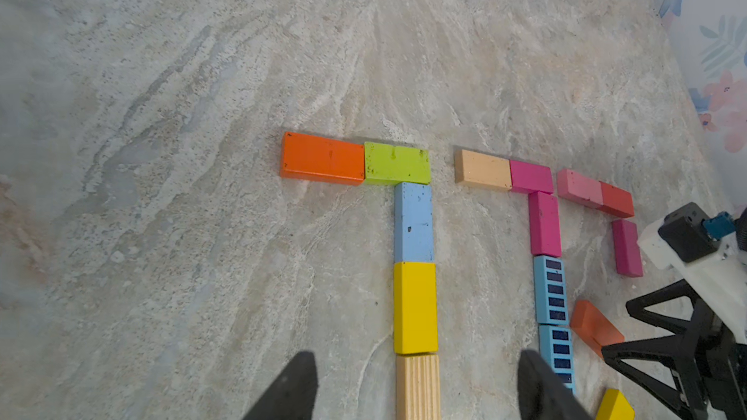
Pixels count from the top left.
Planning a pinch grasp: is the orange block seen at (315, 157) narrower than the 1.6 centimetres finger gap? nope
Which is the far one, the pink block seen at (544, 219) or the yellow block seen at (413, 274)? the pink block
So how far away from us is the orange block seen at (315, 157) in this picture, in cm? about 26.5 centimetres
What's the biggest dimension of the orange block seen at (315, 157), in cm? about 6.1 centimetres
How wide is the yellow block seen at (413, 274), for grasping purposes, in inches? about 1.3 inches
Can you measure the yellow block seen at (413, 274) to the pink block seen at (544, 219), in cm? about 16.3 centimetres
